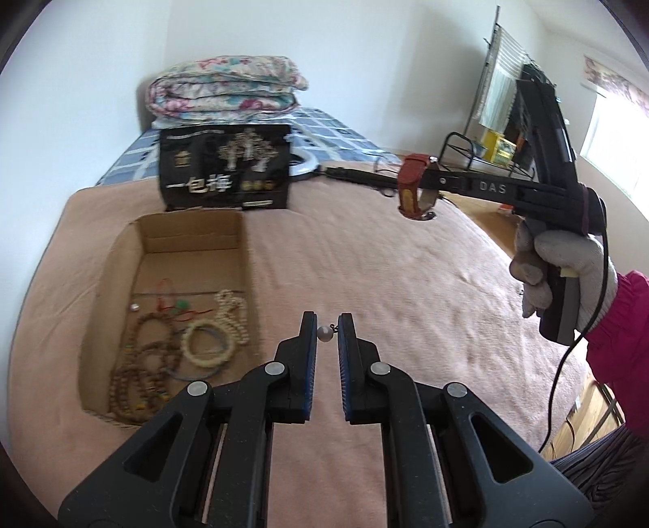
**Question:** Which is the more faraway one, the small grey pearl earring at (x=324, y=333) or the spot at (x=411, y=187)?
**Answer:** the spot at (x=411, y=187)

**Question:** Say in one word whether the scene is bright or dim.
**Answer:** Bright

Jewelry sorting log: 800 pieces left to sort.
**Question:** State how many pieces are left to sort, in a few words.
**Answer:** 800 pieces

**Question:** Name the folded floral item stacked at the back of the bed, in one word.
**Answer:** Blanket

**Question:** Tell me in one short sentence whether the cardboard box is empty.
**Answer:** No, the cardboard box has jewelry in it.

